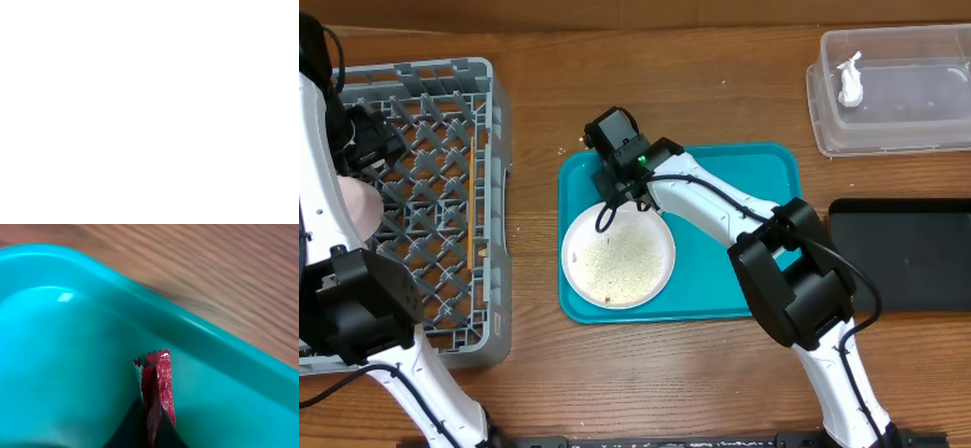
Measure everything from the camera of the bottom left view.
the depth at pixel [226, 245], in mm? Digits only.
111
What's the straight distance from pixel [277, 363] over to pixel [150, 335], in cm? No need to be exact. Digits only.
6
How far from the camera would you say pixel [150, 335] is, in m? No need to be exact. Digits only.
0.10
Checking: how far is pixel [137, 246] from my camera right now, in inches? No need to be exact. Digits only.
4
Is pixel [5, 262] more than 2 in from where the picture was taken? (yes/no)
Yes.
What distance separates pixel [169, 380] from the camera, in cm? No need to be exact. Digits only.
10
